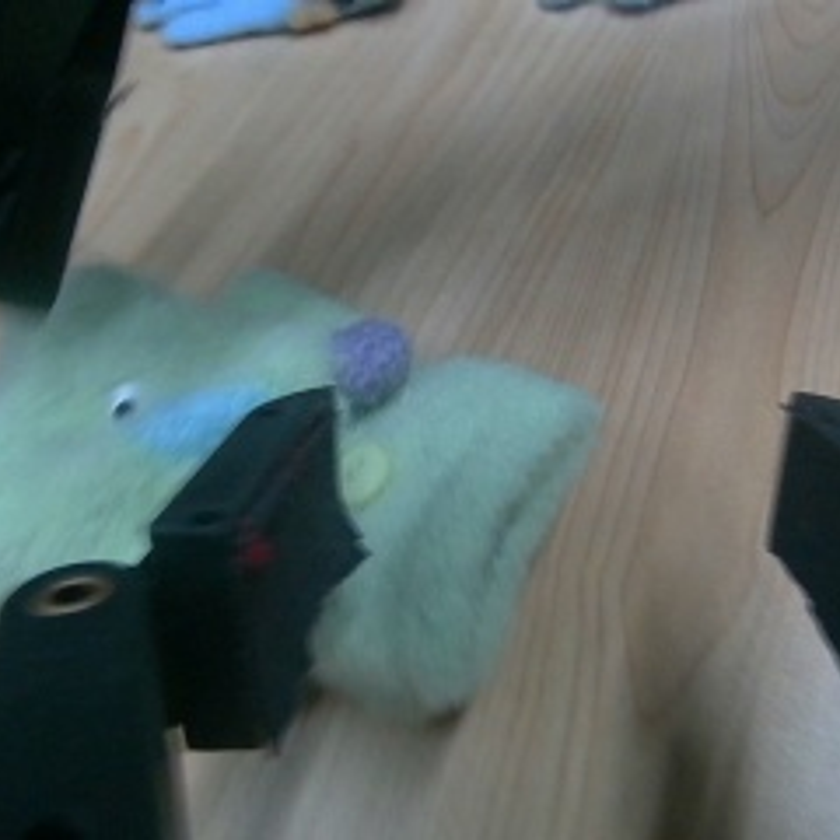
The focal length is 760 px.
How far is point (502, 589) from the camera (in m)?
0.14
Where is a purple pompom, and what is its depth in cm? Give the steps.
Location: (372, 358)
Opposite edges: (334, 365), (411, 365)
Size in pixels = 411 − 334 = 77 px
Real size ≈ 1.7 cm
Depth = focal length × real size / size in pixels = 760 × 1.7 / 77 = 16.8 cm
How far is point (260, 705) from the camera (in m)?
0.07
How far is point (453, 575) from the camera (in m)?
0.14
